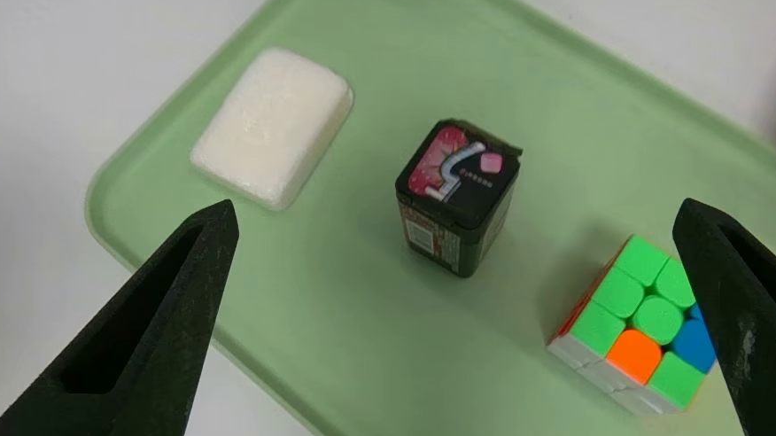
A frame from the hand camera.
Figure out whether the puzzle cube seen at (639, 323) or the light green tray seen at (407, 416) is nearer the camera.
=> The puzzle cube.
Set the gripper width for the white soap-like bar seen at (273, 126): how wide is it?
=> 63 millimetres.
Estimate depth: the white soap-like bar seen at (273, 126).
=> 316 millimetres.
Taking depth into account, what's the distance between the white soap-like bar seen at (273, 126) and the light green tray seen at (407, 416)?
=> 171 millimetres.
